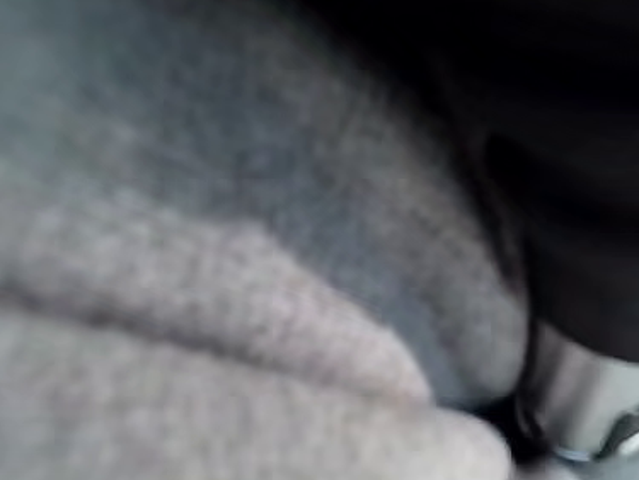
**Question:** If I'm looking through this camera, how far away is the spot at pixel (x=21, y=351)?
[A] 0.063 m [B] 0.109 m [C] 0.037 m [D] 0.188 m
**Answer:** [A] 0.063 m

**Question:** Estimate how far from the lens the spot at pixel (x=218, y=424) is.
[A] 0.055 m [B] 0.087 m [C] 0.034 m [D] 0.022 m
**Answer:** [B] 0.087 m

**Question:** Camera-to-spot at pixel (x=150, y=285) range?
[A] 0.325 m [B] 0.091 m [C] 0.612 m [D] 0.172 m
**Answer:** [B] 0.091 m

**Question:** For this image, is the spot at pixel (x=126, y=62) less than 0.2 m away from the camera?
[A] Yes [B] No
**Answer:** [A] Yes

